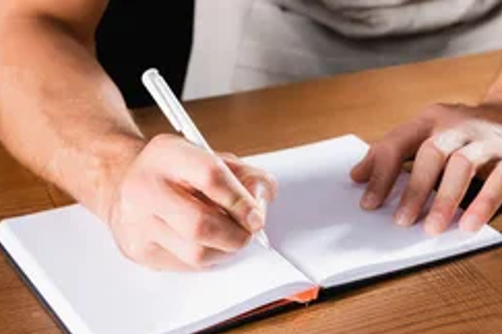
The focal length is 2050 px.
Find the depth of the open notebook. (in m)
1.14 metres
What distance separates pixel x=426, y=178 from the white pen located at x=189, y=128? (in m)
0.15 metres
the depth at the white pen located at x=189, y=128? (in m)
1.20 metres
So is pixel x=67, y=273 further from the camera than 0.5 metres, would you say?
yes
